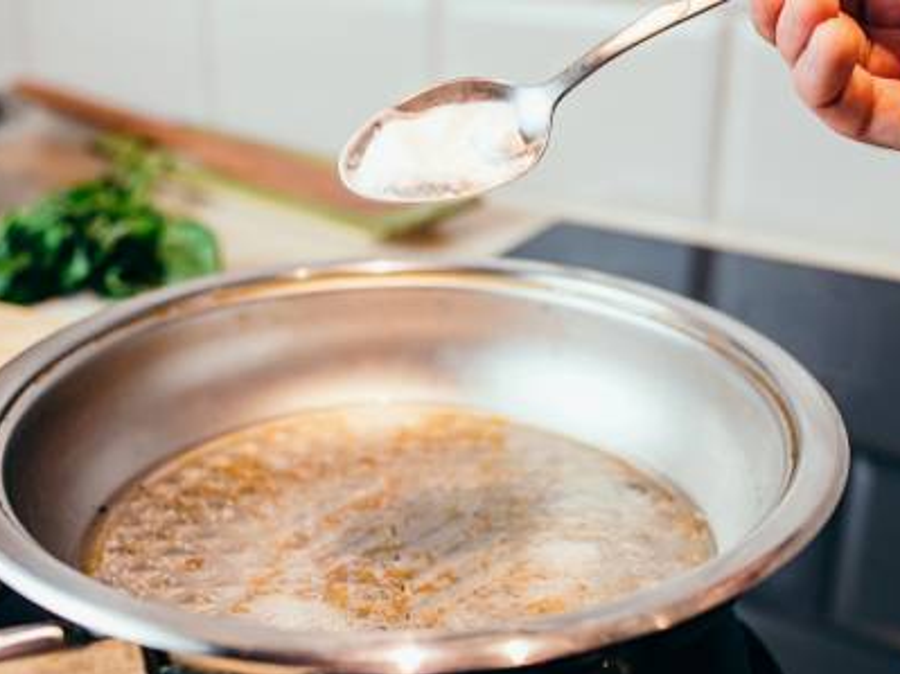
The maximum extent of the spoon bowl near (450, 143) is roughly 6.0 cm.
